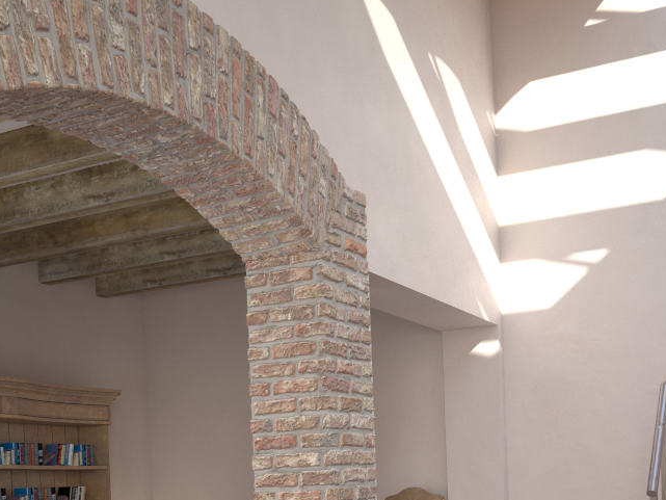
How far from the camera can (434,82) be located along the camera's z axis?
5540 mm

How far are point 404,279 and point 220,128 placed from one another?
1.55 m

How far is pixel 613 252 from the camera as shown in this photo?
584 centimetres

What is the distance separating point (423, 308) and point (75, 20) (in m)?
2.84

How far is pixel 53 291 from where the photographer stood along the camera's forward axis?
677cm

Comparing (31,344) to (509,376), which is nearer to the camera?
(509,376)

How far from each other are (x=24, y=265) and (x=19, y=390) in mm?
1043

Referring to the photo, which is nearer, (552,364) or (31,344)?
(552,364)

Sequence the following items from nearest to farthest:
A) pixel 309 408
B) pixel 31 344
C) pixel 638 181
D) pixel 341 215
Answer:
pixel 309 408, pixel 341 215, pixel 638 181, pixel 31 344

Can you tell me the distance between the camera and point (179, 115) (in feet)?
11.1

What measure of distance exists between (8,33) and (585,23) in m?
4.28

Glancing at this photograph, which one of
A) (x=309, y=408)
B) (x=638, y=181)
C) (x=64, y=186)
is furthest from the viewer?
(x=638, y=181)

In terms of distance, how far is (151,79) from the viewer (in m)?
3.29

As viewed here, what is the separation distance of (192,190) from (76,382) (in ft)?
10.8

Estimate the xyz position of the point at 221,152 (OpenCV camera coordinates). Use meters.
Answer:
(-0.40, -0.33, 3.65)

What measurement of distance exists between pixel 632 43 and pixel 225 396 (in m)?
3.58

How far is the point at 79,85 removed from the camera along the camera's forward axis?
9.80 feet

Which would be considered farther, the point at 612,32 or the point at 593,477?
the point at 612,32

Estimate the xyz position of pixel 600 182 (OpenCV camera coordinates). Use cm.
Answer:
(163, -40, 598)

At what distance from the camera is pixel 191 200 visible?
3992 mm

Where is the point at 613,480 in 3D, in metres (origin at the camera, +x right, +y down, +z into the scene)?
(1.71, 1.36, 5.52)

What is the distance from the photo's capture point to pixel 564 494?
5.64 metres

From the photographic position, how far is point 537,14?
6.42 meters
